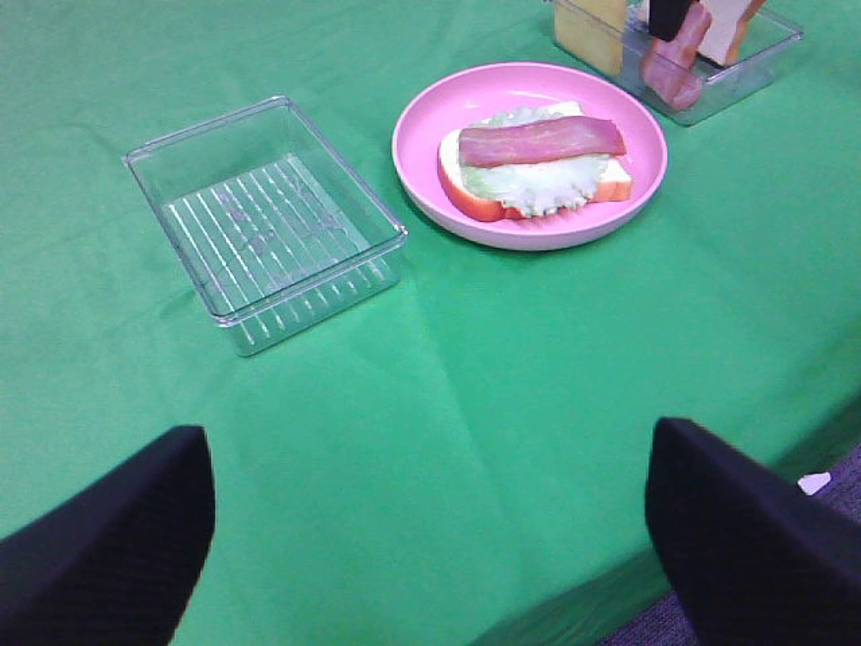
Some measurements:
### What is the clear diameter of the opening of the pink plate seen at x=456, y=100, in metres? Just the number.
0.200

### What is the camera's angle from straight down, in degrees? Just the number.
37

